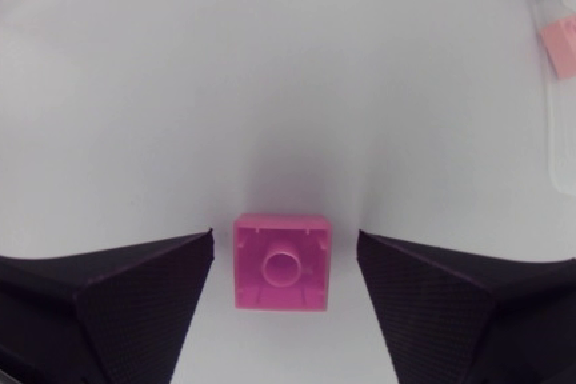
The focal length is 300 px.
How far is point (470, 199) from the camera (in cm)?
11.8
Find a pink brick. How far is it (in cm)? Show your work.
Pixel: (282, 243)
Opposite edges: (235, 262), (328, 262)
Apparent size = 328 − 235 = 93 px
True size ≈ 3.2 cm
Distance = focal length × true size / apparent size = 300 × 3.2 / 93 = 10.3 cm
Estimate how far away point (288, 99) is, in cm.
11.7
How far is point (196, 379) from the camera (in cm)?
11.7
